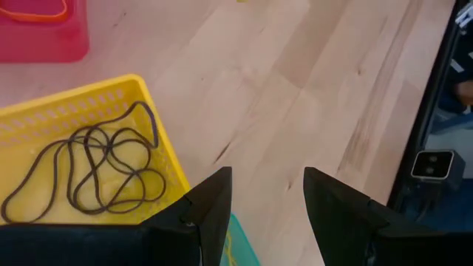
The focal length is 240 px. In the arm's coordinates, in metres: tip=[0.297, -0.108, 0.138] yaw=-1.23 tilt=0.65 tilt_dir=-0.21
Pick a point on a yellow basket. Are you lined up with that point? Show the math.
Yellow basket: pixel (160, 129)
Spot straight below the gripper: (196, 180)
Offset right in the picture: about -0.040 m
Offset up in the picture: about 0.039 m
Picture right, in the arm's axes = (cos(yaw), sin(yaw)) = (cos(-1.23), sin(-1.23)) = (0.334, -0.942)
Picture up, in the arm's axes = (-sin(yaw), cos(yaw)) = (0.942, 0.334)
Move = offset right * picture right + offset up * picture up = -0.040 * (0.334, -0.942) + 0.039 * (0.942, 0.334) = (0.023, 0.051) m
New position = tip + move = (0.297, -0.108) + (0.023, 0.051) = (0.320, -0.057) m
Length of the move = sqrt(0.023^2 + 0.051^2) = 0.056 m
Lined up (within 0.02 m)? 0.056 >= 0.02, so no
